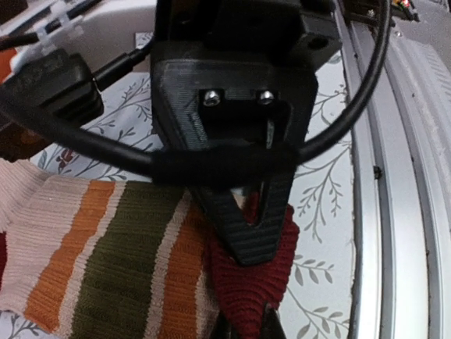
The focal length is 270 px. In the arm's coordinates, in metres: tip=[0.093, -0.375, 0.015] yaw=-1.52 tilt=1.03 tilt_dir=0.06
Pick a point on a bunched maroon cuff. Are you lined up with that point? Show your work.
Bunched maroon cuff: at (253, 273)
Going straight down, the gripper lands at: (248, 318)
Offset right in the picture ≈ 0.002 m
Offset up in the picture ≈ 0.017 m
Picture right, in the arm's axes = (cos(yaw), sin(yaw)) = (cos(-1.52), sin(-1.52)) = (0.051, -0.999)
Picture up, in the arm's axes = (-sin(yaw), cos(yaw)) = (0.999, 0.051)
Move = offset right × picture right + offset up × picture up = 0.002 × (0.051, -0.999) + 0.017 × (0.999, 0.051) = (0.017, -0.001) m
New position = tip + move = (0.093, -0.375) + (0.017, -0.001) = (0.110, -0.376) m
Length of the move = √(0.017² + (-0.001)²) = 0.017 m
Lined up (within 0.02 m)? 0.017 < 0.02, so yes
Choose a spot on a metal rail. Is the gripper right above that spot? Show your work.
Metal rail: at (406, 235)
Going straight down, the gripper lands at: (248, 318)
Offset right in the picture ≈ 0.083 m
Offset up in the picture ≈ 0.037 m
Picture right, in the arm's axes = (cos(yaw), sin(yaw)) = (cos(-1.52), sin(-1.52)) = (0.051, -0.999)
Picture up, in the arm's axes = (-sin(yaw), cos(yaw)) = (0.999, 0.051)
Move = offset right × picture right + offset up × picture up = 0.083 × (0.051, -0.999) + 0.037 × (0.999, 0.051) = (0.041, -0.081) m
New position = tip + move = (0.093, -0.375) + (0.041, -0.081) = (0.134, -0.456) m
Length of the move = √(0.041² + (-0.081)²) = 0.091 m
Lined up (within 0.02 m)? 0.091 ≥ 0.02, so no
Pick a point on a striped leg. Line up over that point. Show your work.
Striped leg: at (118, 258)
Going straight down, the gripper lands at: (248, 318)
Offset right in the picture ≈ -0.057 m
Offset up in the picture ≈ 0.022 m
Picture right, in the arm's axes = (cos(yaw), sin(yaw)) = (cos(-1.52), sin(-1.52)) = (0.051, -0.999)
Picture up, in the arm's axes = (-sin(yaw), cos(yaw)) = (0.999, 0.051)
Move = offset right × picture right + offset up × picture up = -0.057 × (0.051, -0.999) + 0.022 × (0.999, 0.051) = (0.019, 0.058) m
New position = tip + move = (0.093, -0.375) + (0.019, 0.058) = (0.112, -0.317) m
Length of the move = √(0.019² + 0.058²) = 0.061 m
Lined up to begin with (within 0.02 m)? 0.061 ≥ 0.02, so no
